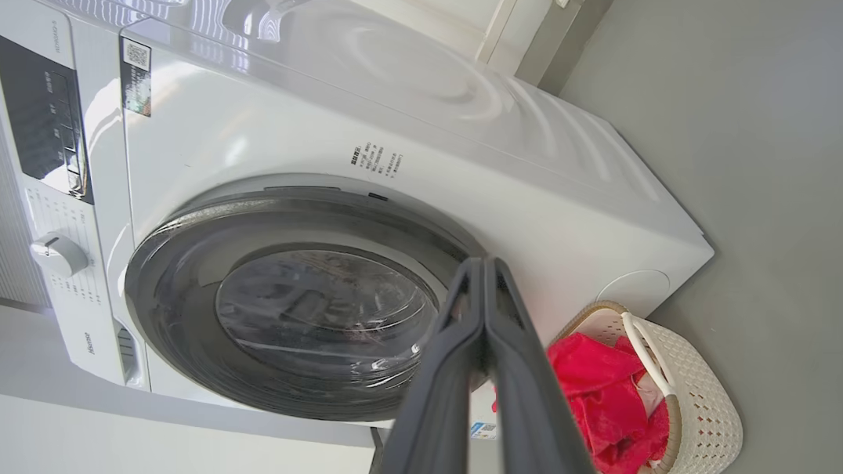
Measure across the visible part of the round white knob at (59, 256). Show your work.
Physical size ≈ 5.5 cm
Endpoints: (47, 232), (70, 276)
Apparent size = √((70 − 47)² + (276 − 232)²) = 50 px
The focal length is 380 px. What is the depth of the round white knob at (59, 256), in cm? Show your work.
Distance = focal length × physical size ÷ apparent size = 380 × 5.5 ÷ 50 = 41.8 cm
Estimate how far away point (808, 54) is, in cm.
48.3
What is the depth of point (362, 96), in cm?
42.0
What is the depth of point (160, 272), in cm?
40.6
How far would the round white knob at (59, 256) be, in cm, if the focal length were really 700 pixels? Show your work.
Distance = focal length × physical size ÷ apparent size = 700 × 5.5 ÷ 50 = 77.0 cm
